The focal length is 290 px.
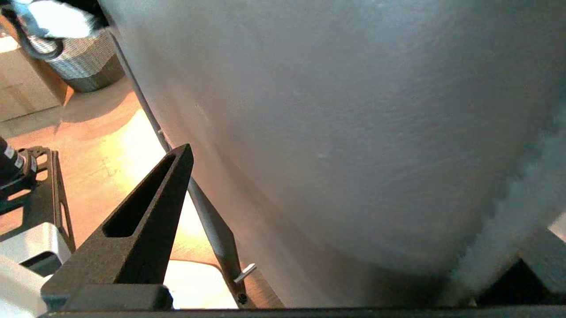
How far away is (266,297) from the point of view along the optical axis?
0.750 m
